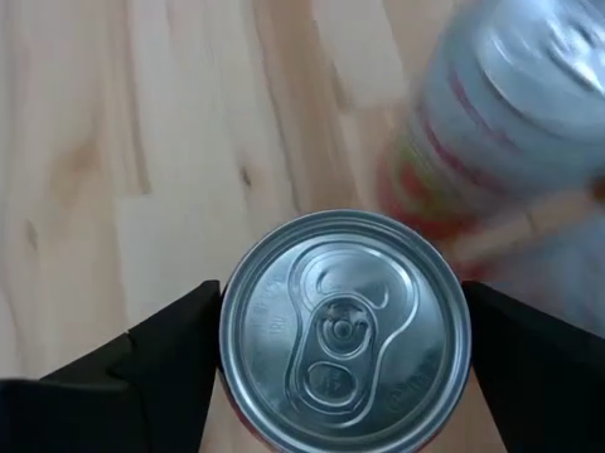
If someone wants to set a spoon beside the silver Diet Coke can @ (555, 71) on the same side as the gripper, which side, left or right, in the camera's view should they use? left
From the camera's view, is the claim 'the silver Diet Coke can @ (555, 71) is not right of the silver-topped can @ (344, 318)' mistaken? yes
